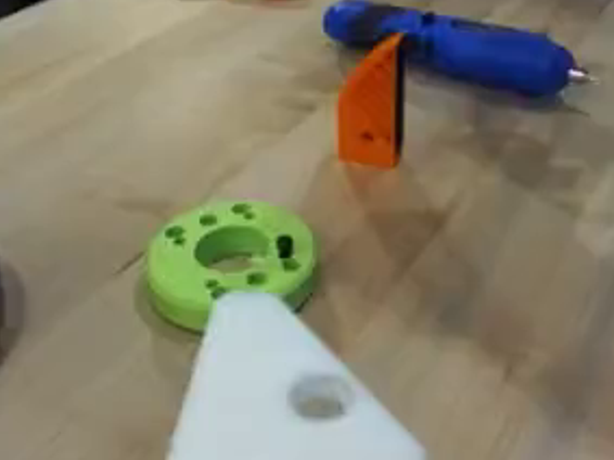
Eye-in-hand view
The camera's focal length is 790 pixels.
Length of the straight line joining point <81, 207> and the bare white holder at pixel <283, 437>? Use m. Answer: 0.392 metres.
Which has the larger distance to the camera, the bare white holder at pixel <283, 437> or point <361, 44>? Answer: Point <361, 44>.
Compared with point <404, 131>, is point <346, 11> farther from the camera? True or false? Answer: True.
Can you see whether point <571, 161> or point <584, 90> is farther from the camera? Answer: Point <584, 90>.
